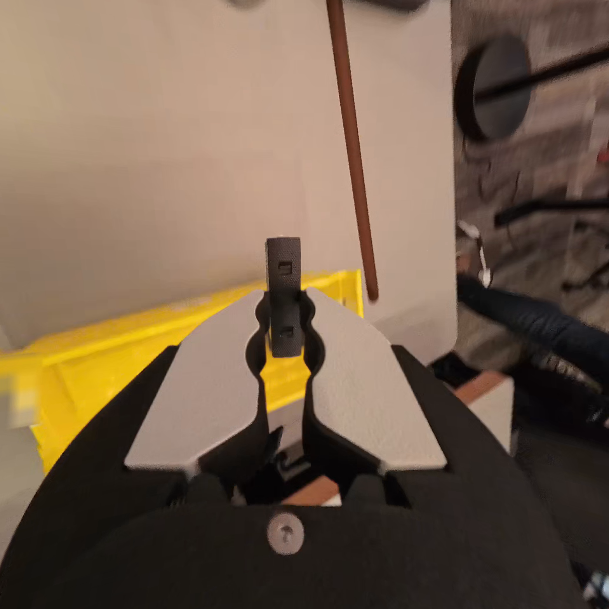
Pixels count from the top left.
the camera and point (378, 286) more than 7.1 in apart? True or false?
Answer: True
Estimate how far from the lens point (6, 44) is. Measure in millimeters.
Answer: About 217 mm
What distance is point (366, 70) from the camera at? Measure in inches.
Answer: About 14.3 in
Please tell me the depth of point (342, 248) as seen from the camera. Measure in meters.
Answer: About 0.403 m
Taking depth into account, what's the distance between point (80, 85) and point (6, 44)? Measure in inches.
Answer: About 1.8 in
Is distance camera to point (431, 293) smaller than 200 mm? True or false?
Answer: False
